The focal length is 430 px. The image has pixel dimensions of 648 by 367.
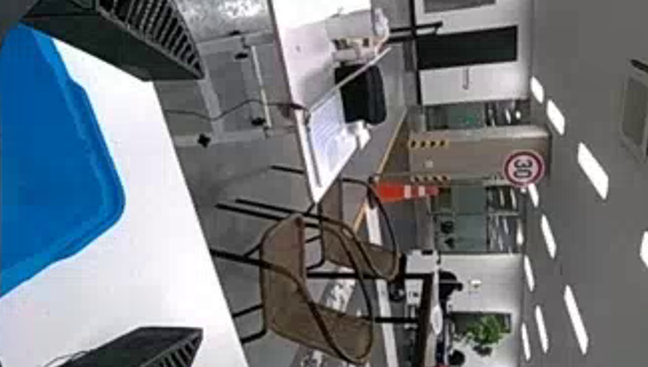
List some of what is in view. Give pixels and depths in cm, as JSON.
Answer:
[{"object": "orange cone", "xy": [405, 190], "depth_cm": 509.1}, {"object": "round white sign", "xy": [525, 168], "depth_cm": 481.0}]

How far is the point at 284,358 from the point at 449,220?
7991mm

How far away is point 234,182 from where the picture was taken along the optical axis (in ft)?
7.454

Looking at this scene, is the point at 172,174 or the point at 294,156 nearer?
the point at 172,174

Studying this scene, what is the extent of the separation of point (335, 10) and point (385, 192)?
11.881 ft

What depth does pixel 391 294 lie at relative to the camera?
20.203 ft

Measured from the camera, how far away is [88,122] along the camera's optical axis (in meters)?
0.388

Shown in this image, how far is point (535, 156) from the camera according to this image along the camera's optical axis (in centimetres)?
471.6

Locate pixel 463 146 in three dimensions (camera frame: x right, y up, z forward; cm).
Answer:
(272.0, 71.7, 821.6)

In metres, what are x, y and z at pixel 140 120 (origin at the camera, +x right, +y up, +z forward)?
(-0.224, 0.077, 0.555)

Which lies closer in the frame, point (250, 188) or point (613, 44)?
point (250, 188)

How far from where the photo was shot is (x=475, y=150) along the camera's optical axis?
815.2 centimetres

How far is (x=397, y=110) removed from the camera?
7.829 meters

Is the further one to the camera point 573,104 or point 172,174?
point 573,104

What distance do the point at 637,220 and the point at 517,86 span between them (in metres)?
5.887

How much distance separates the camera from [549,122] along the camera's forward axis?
7704 mm

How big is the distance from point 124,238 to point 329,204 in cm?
174.0

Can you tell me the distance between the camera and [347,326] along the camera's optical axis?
181.7 centimetres
